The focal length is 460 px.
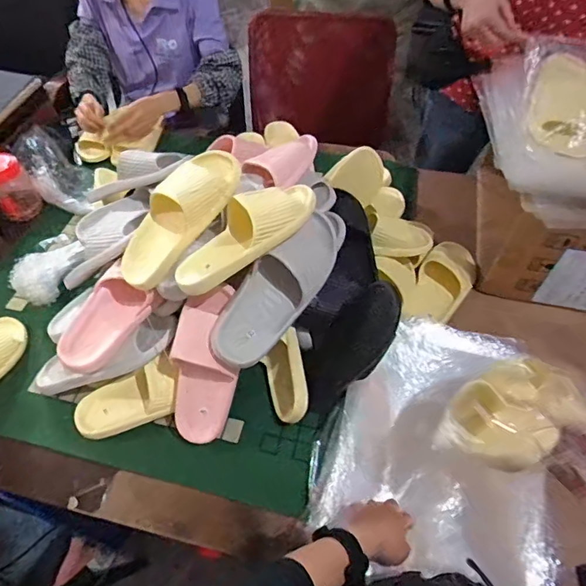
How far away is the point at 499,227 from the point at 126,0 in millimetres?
995

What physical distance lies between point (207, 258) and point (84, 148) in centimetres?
70.6

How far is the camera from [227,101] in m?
1.189

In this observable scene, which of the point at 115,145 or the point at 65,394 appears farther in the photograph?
the point at 115,145

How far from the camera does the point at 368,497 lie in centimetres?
67.5

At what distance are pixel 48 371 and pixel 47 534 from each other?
0.324 m

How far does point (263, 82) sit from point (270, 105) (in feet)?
0.213

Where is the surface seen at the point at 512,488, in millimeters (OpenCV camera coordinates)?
(311, 277, 654)

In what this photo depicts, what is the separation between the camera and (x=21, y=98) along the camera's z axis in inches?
44.89

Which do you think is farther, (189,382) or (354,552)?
(189,382)

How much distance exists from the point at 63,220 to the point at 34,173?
4.70 inches

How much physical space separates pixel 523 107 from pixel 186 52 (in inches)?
33.02

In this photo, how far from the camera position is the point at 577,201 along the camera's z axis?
2.376 feet

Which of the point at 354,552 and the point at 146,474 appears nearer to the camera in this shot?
the point at 354,552

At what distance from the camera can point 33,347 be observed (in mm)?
849

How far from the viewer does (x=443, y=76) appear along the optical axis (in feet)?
3.565

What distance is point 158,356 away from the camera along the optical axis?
744 mm

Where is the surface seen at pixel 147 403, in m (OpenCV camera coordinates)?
(-0.239, 0.181, 0.757)

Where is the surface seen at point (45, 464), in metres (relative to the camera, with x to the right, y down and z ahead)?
(-0.391, 0.271, 0.729)

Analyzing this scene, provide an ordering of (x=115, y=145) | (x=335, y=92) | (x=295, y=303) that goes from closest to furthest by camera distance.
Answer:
(x=295, y=303), (x=115, y=145), (x=335, y=92)

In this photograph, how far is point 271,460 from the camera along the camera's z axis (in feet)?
2.442

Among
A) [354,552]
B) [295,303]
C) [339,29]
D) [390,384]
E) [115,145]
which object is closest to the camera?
[354,552]

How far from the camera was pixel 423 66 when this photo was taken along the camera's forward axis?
3.777 ft
